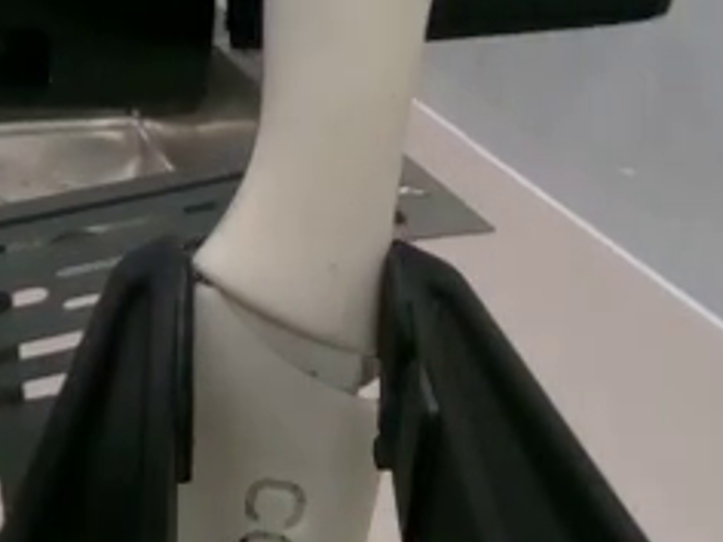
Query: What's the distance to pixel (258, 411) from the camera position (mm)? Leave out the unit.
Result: 115
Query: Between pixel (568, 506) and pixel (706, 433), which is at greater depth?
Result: pixel (706, 433)
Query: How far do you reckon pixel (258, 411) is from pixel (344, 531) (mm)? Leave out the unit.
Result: 22
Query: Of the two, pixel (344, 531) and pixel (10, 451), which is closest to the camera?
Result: pixel (344, 531)
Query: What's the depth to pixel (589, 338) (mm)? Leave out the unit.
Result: 640
